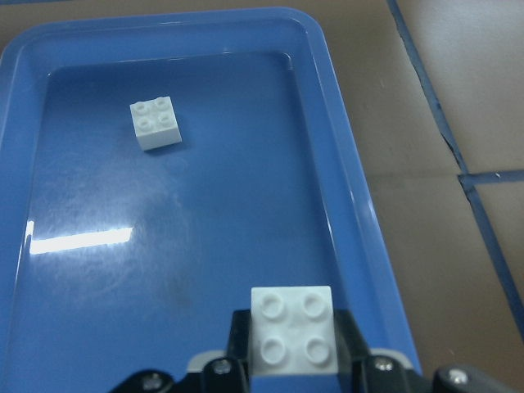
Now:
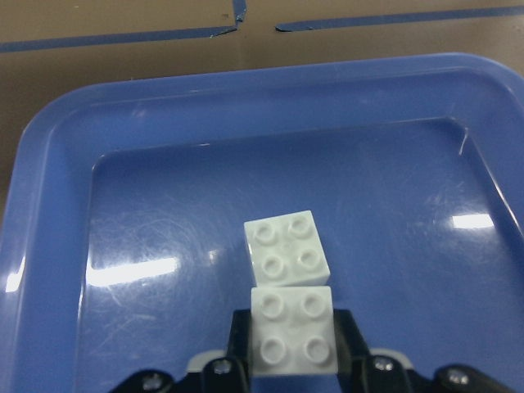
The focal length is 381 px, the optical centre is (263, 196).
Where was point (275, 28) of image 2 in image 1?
out of view
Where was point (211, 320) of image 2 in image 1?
[112, 156]
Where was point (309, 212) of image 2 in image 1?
[169, 97]
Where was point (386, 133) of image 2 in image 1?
[238, 60]
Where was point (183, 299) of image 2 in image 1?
[97, 146]
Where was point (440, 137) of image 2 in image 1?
[272, 63]
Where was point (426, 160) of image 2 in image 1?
[259, 76]
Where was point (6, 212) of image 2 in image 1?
out of view
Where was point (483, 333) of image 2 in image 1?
[265, 166]
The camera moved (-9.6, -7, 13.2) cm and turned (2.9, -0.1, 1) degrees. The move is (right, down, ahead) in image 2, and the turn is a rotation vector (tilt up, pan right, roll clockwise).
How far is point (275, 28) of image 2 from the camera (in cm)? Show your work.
Same point in image 1: out of view, so can't triangulate
Depth ≈ 27.3 cm
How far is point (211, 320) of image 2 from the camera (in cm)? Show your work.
Same point in image 1: (112, 156)
Lens distortion: small
With the camera's turn undone = (112, 156) rotated by (-2.9, 0.1, -1) degrees = (113, 178)
Parallax in y = 178 - 320 = -142 px
Pixels from centre = 178 - 196 = -18 px
Depth = (focal length * move down - pixels from centre * move ahead) / parallax = (381 * (-7) - (-18) * 13.2) / (-142) = (-2667 - (-237.6)) / (-142) = -2429.4 / (-142) = 17.1 cm
